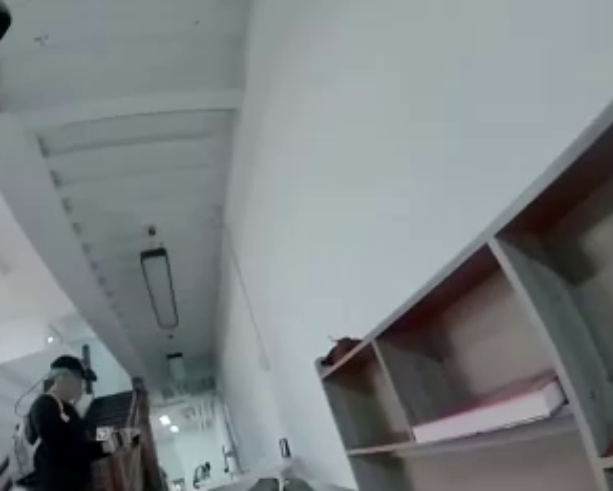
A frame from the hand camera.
Relative to the camera, pixel (572,290) sits at a depth of 344mm.
Relative to the camera, pixel (502,162) sits at a depth of 478mm.
Relative to the camera, pixel (200,57) sits at a depth of 1561mm.
Relative to the camera, pixel (467,343) sits at a depth of 530mm.
